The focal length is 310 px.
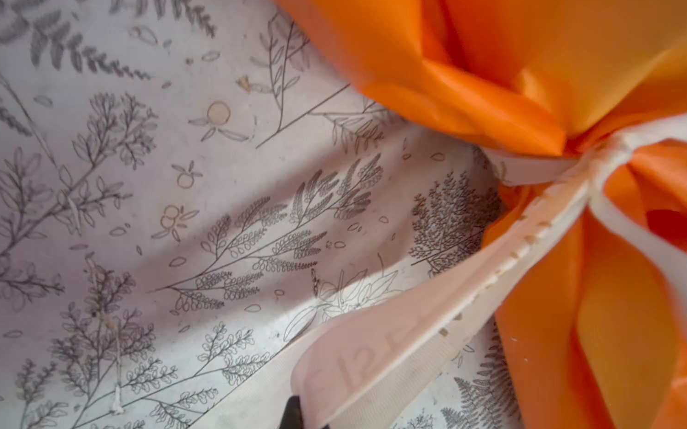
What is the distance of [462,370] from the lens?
185 millimetres

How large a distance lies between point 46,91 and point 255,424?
15.0 cm

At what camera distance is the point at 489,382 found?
195mm

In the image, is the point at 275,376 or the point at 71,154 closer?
the point at 71,154

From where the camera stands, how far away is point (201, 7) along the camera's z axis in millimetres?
112

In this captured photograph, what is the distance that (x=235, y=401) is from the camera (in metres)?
0.131

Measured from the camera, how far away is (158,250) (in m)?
0.113

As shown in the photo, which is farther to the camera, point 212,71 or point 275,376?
point 275,376

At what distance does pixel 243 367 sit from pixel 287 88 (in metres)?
0.115

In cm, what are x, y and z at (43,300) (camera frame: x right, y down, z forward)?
(-11.0, 2.9, 9.8)

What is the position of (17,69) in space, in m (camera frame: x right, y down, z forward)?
(-0.107, -0.045, 0.091)

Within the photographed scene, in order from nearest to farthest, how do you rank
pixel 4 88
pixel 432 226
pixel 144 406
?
pixel 4 88 < pixel 144 406 < pixel 432 226

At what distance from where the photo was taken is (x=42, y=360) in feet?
0.326

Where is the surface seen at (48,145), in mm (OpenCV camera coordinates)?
(-102, -23, 96)

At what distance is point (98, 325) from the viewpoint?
0.106 meters

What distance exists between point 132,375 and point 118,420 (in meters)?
0.020

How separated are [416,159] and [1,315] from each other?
0.178 m

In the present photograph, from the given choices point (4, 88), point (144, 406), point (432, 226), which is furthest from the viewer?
point (432, 226)

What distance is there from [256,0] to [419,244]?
0.123 meters

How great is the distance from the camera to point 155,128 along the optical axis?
109 millimetres

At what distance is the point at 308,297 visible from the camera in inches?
5.53

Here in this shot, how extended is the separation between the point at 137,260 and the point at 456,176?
151mm

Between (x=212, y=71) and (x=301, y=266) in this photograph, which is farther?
(x=301, y=266)
